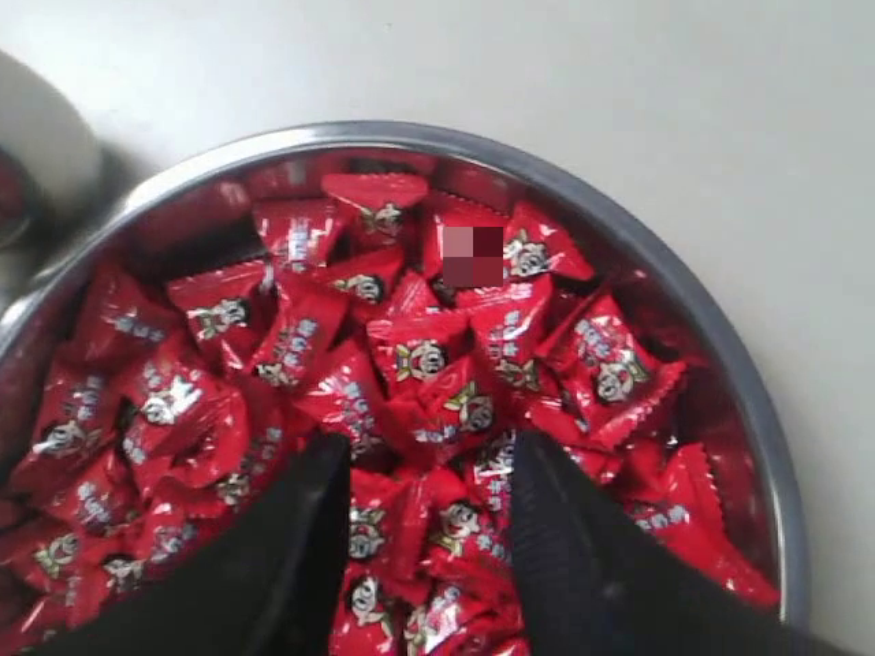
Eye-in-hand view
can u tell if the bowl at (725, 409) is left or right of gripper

Right

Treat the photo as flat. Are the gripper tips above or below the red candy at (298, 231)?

Below

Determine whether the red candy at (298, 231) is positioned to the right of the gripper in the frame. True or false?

False

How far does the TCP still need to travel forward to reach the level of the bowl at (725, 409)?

5.1 cm

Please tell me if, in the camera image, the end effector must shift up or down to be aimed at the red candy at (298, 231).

Up

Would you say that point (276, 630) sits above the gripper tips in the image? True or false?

False

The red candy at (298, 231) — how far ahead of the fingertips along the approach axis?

10.2 cm

